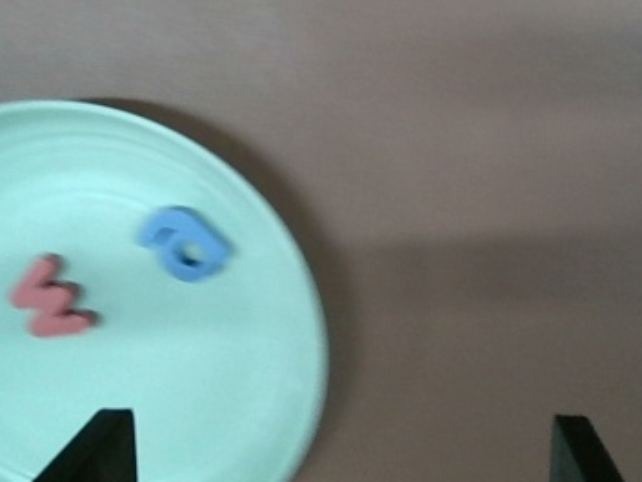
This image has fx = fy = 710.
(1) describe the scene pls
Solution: A mint-green plate, cut off by the left edge of the frame, sits on a plain brownish-grey surface with a blue letter and a reddish letter on it. Two dark gripper fingertips show along the bottom edge, and the right side of the surface is empty apart from soft shadows. The image is a bit blurry.
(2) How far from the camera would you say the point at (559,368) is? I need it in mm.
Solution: 305 mm
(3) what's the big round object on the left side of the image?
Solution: a mint green plate
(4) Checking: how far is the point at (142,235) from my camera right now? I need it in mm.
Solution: 296 mm
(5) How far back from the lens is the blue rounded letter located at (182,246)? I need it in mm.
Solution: 295 mm
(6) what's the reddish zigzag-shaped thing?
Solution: a toy letter, looks like a W, M or 3
